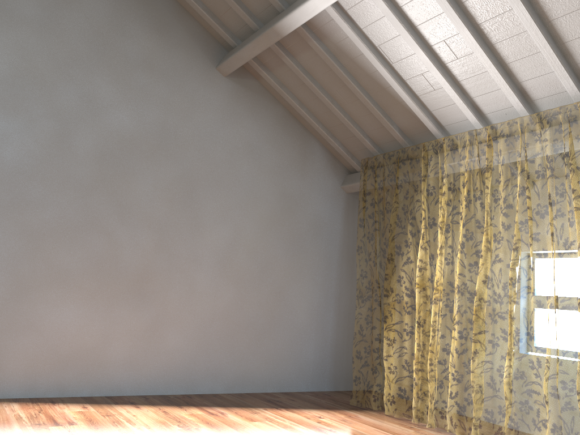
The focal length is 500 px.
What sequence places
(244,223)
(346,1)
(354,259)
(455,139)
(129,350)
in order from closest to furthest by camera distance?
(346,1) < (129,350) < (244,223) < (354,259) < (455,139)

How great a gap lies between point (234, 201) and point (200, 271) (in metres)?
0.80

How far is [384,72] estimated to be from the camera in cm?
443

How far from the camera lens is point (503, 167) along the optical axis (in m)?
12.5

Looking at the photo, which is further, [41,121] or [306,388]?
[306,388]

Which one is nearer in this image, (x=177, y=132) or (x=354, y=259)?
(x=177, y=132)

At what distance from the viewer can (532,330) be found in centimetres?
1033

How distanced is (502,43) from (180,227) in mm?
3173

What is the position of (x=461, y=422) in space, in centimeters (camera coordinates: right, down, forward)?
(419, 502, 1227)

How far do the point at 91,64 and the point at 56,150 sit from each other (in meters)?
0.86

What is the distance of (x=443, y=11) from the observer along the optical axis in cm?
367

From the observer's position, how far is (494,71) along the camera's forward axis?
388cm

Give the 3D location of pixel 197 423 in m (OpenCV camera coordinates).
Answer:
(-0.67, 1.51, 3.67)

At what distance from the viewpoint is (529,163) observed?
12.2 m

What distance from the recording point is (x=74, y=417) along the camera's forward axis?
353cm

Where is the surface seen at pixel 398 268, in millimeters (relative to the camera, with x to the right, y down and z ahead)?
(3294, 1539, 15253)

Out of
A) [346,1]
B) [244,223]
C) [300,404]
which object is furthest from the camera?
[244,223]

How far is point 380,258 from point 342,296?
8.85 meters

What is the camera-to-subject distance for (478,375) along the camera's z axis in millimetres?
19097

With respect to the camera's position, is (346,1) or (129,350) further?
(129,350)

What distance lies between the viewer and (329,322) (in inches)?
227

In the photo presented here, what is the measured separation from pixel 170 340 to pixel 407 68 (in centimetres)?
325

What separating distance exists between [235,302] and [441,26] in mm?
3145
